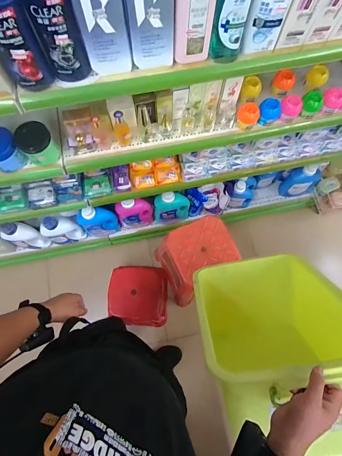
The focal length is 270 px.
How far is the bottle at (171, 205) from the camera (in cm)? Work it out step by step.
Endpoints: (154, 207), (189, 207)
Real span ≈ 18.3 cm
Span in pixels = 189 - 154 = 35 px
Distance from the camera = focal length · real span / span in pixels = 270 · 18.3 / 35 = 141.2 cm
